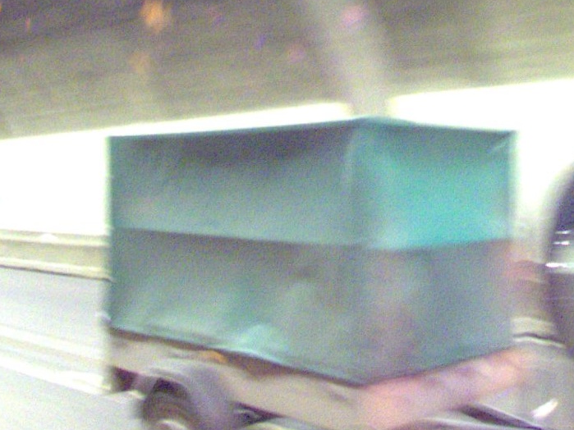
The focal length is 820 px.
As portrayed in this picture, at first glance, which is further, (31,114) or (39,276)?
(31,114)

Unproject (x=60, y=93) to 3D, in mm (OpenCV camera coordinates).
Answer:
(-6574, -3512, 25076)

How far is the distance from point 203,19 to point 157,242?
47.0ft

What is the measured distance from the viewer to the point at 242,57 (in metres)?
18.4

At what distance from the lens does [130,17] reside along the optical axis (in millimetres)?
19927

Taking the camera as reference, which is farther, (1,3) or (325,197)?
(1,3)

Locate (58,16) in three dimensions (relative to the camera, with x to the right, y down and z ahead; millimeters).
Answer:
(-5780, -4965, 21737)

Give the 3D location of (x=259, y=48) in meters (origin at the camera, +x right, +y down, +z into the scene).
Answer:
(-0.56, -3.51, 17.79)

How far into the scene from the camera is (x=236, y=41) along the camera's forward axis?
18.1m

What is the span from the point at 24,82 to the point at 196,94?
833 centimetres

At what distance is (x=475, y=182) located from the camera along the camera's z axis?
270 centimetres

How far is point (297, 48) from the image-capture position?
55.7 feet

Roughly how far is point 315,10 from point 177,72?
5424 mm

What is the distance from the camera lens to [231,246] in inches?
195

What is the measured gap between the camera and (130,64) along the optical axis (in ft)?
70.7

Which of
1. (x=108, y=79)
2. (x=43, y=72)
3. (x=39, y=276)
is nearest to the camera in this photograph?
(x=39, y=276)

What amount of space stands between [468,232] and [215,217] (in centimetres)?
257

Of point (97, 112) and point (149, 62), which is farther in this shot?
point (97, 112)

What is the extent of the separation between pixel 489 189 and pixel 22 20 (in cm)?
2244

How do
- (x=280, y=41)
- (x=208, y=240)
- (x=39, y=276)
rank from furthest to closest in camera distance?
(x=280, y=41)
(x=39, y=276)
(x=208, y=240)

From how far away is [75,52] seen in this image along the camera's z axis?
2271 centimetres

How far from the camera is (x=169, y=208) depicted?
475cm

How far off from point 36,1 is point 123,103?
10.9ft
